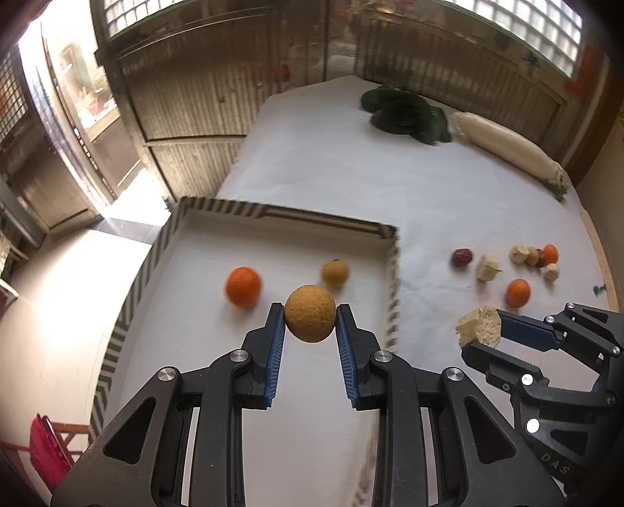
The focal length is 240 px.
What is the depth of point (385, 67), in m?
0.45
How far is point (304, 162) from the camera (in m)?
0.31
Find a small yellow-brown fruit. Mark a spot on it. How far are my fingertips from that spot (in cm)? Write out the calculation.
Where the fingertips would meet: at (308, 317), depth ≈ 13.1 cm
Small yellow-brown fruit: at (311, 307), depth ≈ 10.7 cm
Ahead = object depth − fingertip depth = 10.7 − 13.1 = -2.4 cm
Right of the fingertips ≈ 0.1 cm
Down from the fingertips ≈ -1.1 cm
Straight-line distance = √(ahead² + right² + down²) = √((-2.4)² + 0.1² + (-1.1)²) = 2.6 cm
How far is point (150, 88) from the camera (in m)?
0.55
